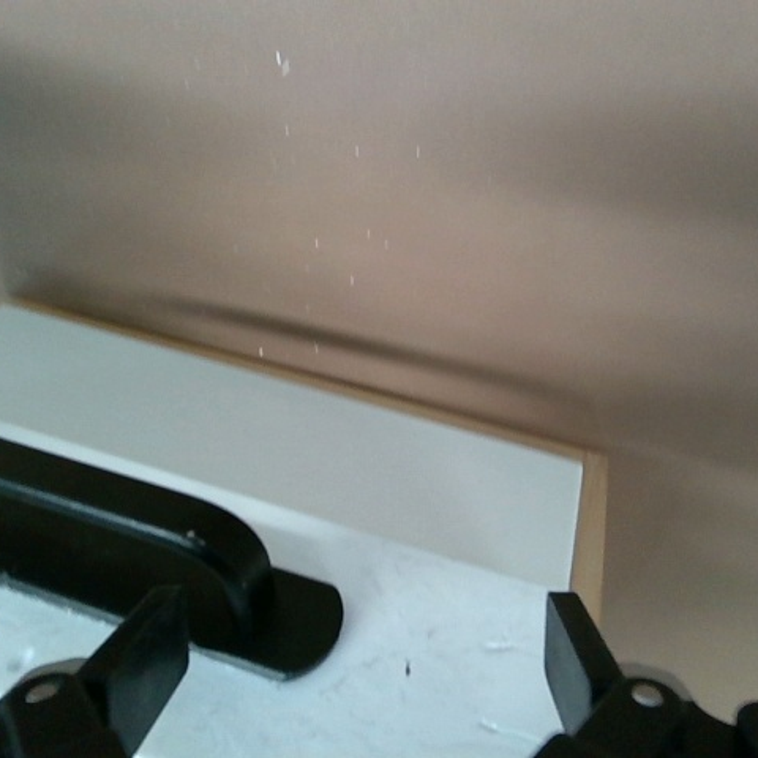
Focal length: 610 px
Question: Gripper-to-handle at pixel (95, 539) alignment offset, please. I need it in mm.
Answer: Go 81 millimetres to the left and 13 millimetres up.

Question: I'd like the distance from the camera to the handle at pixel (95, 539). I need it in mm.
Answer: Around 175 millimetres.

